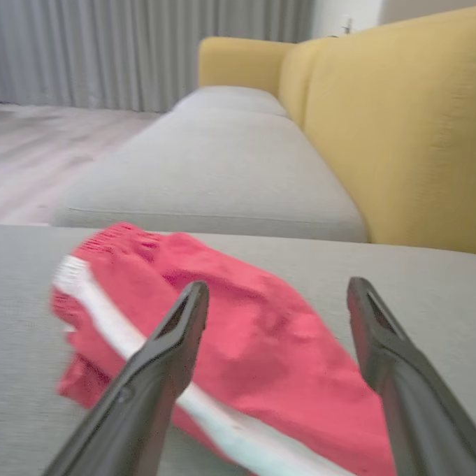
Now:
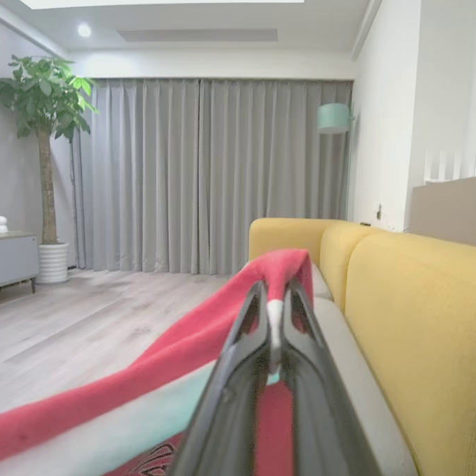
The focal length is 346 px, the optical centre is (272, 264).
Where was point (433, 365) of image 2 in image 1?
[395, 119]
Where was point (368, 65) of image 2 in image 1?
out of view
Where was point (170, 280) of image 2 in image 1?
[110, 116]
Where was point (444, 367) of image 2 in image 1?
[407, 114]
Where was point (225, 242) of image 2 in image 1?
[171, 72]
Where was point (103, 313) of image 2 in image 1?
[36, 143]
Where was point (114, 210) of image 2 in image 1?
[30, 26]
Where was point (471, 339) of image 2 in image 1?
[442, 70]
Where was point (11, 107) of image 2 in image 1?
out of view
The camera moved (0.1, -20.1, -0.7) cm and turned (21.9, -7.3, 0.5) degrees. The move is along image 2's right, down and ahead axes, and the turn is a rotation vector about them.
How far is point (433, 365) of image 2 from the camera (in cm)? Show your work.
Same point in image 1: (395, 119)
Lens distortion: small
With the camera's turn undone = (395, 119) rotated by (-21.9, 7.3, -0.5) degrees = (434, 254)
Shift in y = 254 - 365 = -111 px
Pixels from centre = 254 - 264 = -10 px
Depth = (focal length · move down - pixels from centre · move ahead) / shift = (346 · (-20.1) - (-10) · (-0.7)) / (-111) = (-6954.6 - 7) / (-111) = -6961.6 / (-111) = 62.7 cm
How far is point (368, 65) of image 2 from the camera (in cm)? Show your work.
Same point in image 1: out of view, so can't triangulate
Estimated depth ≈ 278.2 cm
